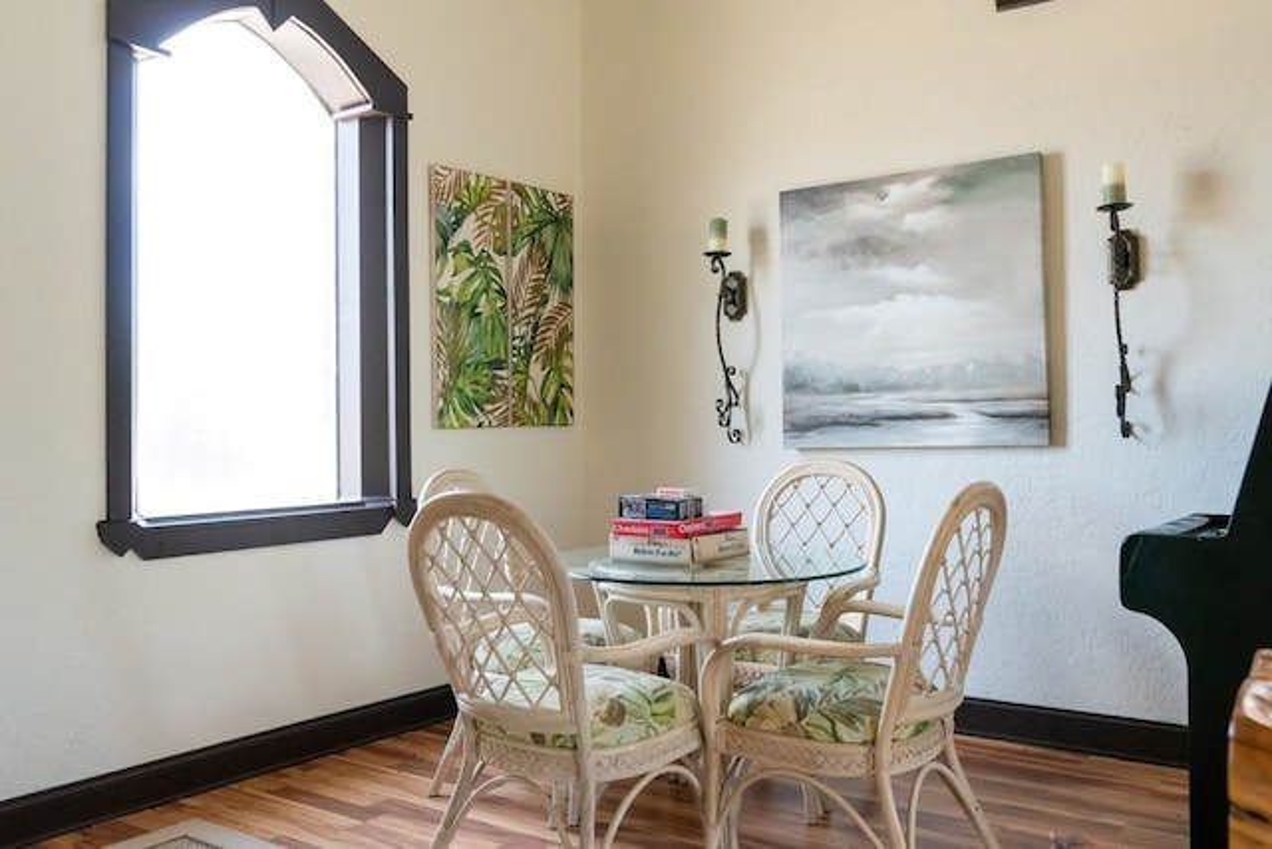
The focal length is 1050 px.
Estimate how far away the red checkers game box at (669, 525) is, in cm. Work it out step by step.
Endpoints: (611, 530), (741, 521)
Physical span ≈ 32.2 cm
Span in pixels = √((741 - 611)² + (530 - 521)²) = 130 px
Distance from the camera = focal length × physical span / span in pixels = 1050 × 32.2 / 130 = 260.1 cm
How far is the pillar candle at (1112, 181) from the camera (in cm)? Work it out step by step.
Endpoints: (1112, 163), (1114, 204)
Physical span ≈ 12.3 cm
Span in pixels = √((1114 - 1112)² + (204 - 163)²) = 41 px
Distance from the camera = focal length × physical span / span in pixels = 1050 × 12.3 / 41 = 315.0 cm
